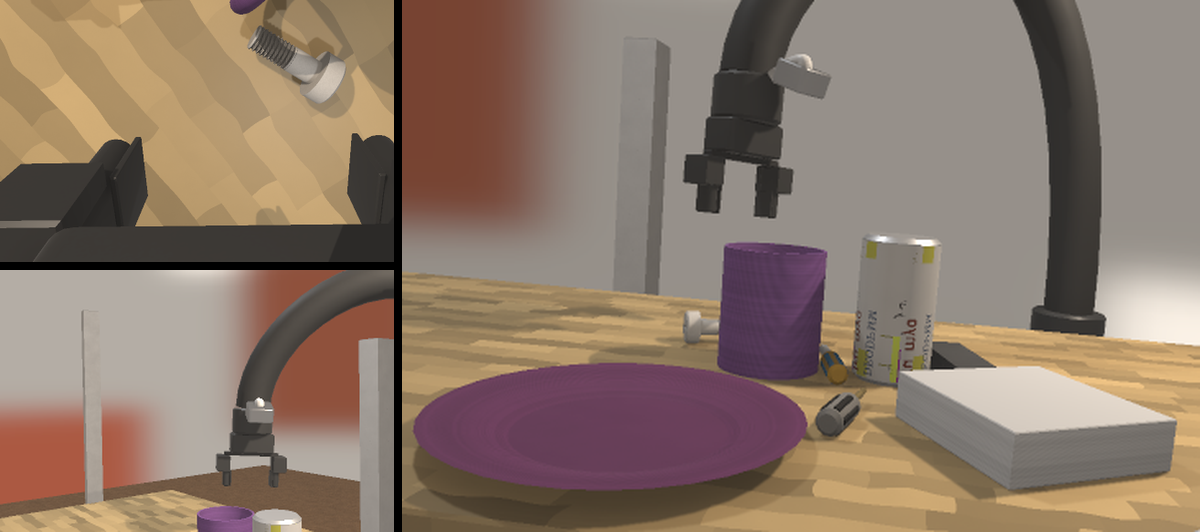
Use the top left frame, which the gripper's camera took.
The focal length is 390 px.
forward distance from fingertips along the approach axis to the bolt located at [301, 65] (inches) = 4.0
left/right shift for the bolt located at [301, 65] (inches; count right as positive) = 1.3
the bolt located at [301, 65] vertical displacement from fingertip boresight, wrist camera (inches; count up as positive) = 0.4
